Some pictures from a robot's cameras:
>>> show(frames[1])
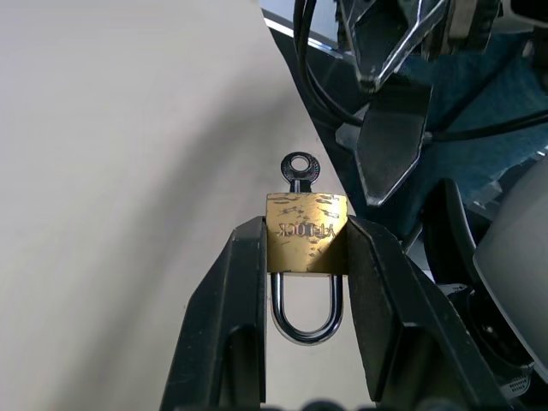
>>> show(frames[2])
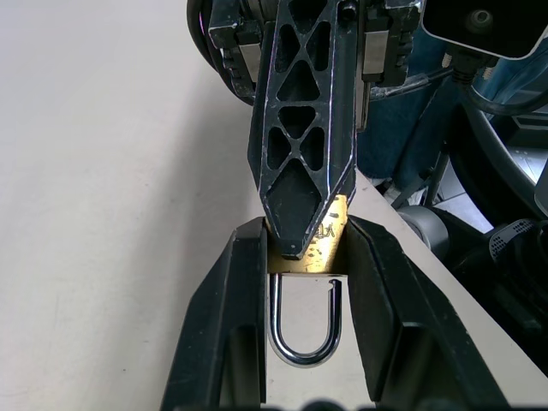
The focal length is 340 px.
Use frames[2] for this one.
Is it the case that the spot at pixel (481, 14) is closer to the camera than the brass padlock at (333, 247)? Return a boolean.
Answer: False
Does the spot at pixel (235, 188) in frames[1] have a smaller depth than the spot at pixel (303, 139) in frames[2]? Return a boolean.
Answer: False
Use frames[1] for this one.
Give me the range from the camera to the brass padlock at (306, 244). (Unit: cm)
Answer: 8.9 cm
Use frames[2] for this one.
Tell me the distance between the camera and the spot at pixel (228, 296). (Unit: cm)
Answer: 6.5 cm
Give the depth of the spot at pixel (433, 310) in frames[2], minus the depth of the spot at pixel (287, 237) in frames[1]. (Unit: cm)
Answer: -2.7 cm
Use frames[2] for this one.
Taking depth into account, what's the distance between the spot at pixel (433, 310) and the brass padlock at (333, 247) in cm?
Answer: 2.9 cm
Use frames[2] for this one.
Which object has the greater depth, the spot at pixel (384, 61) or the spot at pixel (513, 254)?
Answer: The spot at pixel (513, 254)
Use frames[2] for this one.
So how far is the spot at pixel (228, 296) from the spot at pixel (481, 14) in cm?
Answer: 13.1 cm
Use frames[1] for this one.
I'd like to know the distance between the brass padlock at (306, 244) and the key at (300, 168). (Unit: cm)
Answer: 3.1 cm
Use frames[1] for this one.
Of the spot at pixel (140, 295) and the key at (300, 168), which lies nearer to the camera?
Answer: The key at (300, 168)
